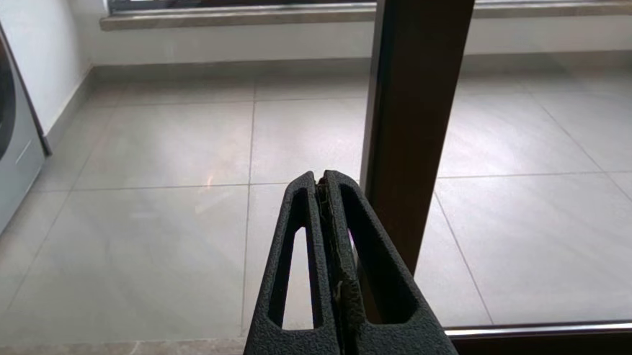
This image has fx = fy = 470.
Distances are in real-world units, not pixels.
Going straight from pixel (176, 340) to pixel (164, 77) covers one hundred twenty-one centimetres.
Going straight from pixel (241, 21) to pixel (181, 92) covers thirty-seven centimetres.
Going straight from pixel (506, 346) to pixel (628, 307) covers fifty centimetres.
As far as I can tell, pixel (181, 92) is one hundred eighty-three centimetres from the camera.
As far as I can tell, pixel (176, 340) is one hundred five centimetres from the camera.
